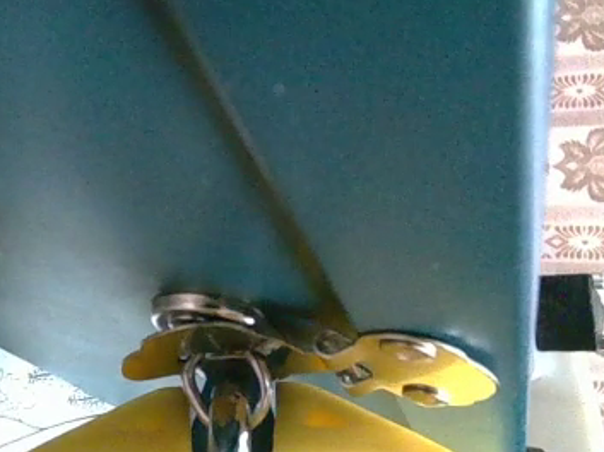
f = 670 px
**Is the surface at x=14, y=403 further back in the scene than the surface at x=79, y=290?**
yes

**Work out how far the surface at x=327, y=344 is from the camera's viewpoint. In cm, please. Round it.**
9

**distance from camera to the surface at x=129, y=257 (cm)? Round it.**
7

